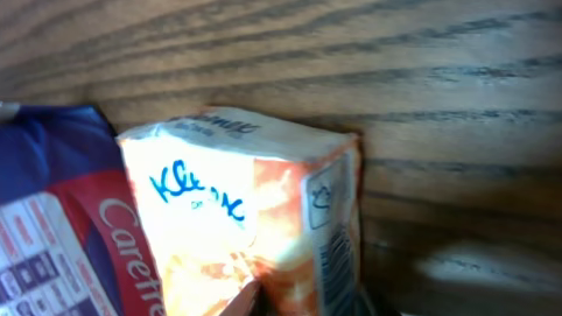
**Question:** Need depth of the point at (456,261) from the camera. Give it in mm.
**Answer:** roughly 81 mm

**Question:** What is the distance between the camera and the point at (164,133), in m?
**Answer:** roughly 0.090 m

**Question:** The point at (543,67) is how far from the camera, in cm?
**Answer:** roughly 6.1 cm

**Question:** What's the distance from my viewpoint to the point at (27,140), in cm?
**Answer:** roughly 12.5 cm

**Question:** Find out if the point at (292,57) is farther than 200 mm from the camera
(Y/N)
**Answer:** N

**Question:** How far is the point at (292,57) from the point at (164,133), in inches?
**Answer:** roughly 1.4 in

